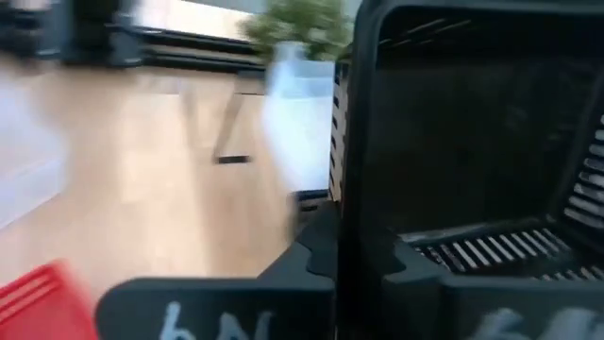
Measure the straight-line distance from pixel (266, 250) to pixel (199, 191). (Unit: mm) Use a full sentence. The straight-line distance between pixel (266, 250) and pixel (199, 191) is 134 mm.
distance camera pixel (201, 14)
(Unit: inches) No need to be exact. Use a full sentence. Relative to the camera, pixel (201, 14) sits at a depth of 25 in.
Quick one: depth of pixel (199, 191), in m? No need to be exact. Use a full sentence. From the viewpoint of this photo, pixel (199, 191) is 0.46 m away.
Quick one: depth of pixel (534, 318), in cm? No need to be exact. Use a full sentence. Measured from the camera, pixel (534, 318) is 4 cm away.
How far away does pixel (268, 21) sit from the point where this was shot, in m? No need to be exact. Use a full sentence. Measured from the camera, pixel (268, 21) is 0.49 m away.
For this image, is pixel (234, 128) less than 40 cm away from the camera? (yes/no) No
